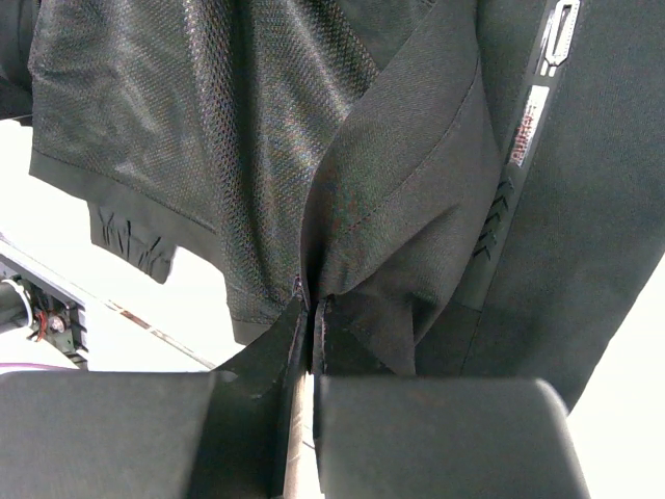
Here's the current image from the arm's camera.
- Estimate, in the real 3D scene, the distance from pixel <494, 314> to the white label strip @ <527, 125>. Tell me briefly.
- A straight line from pixel <494, 314> to the white label strip @ <527, 125> would be 3.7 inches long.
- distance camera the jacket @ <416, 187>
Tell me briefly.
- The z-distance from the camera to the jacket @ <416, 187> is 5.6 inches.
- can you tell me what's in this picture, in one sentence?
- a gripper with two dark fingers is pinching a black garment with a mesh side, spread over a pale surface, with some wires and hardware at the lower left.
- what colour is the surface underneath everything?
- the surface is white.
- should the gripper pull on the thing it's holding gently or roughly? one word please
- gently
